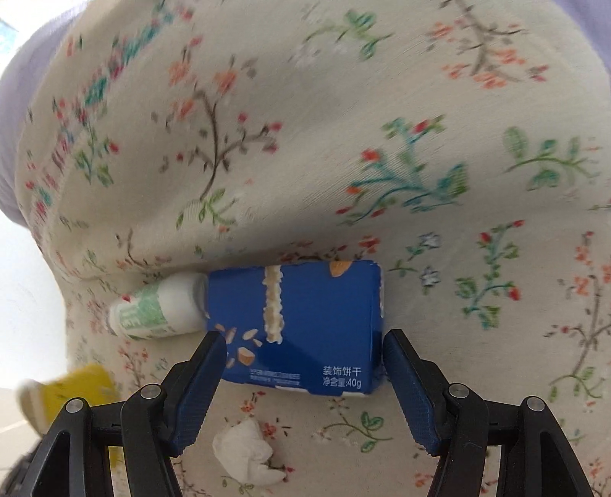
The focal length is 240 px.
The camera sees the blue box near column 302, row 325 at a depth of 11 centimeters.
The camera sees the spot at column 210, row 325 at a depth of 13 centimeters.
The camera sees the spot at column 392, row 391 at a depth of 11 centimeters.
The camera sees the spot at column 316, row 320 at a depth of 10 centimeters.
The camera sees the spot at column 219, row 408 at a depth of 16 centimeters.
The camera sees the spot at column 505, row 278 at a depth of 10 centimeters.
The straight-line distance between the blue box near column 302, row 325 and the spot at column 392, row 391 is 6 centimeters.
